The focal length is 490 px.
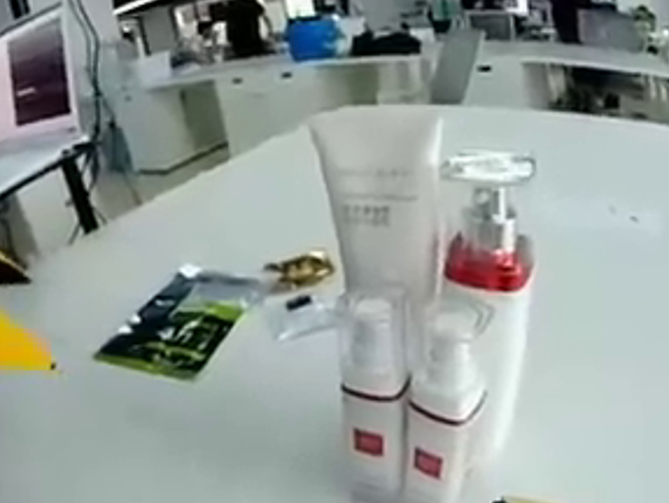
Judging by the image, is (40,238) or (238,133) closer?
(40,238)

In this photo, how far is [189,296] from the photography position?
1.539 feet

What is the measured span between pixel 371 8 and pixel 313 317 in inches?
216.92

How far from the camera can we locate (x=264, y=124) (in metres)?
3.018

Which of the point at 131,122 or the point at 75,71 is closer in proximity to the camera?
the point at 75,71

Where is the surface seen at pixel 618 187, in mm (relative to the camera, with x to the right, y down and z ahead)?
(405, -96, 609)

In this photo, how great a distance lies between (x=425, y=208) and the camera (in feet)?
0.717

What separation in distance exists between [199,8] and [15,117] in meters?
4.874

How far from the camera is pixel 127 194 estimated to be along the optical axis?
3.402m

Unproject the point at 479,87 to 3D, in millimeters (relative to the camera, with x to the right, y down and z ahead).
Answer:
(713, -776, 2199)

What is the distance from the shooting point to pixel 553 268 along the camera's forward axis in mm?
440

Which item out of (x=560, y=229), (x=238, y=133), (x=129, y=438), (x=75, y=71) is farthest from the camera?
(x=238, y=133)

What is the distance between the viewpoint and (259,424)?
306mm

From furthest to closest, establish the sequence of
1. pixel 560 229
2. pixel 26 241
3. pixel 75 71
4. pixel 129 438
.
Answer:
1. pixel 26 241
2. pixel 75 71
3. pixel 560 229
4. pixel 129 438

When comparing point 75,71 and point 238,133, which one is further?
point 238,133

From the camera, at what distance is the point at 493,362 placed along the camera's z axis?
0.211 metres

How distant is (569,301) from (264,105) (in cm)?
279.3

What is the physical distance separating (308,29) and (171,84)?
117.5 centimetres

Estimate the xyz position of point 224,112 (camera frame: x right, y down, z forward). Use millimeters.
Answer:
(-695, -932, 3141)

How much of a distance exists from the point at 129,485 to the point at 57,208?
2040 mm

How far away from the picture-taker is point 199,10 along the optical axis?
15.985 feet

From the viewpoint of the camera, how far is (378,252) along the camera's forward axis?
0.232 metres

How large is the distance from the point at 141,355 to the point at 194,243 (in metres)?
0.229
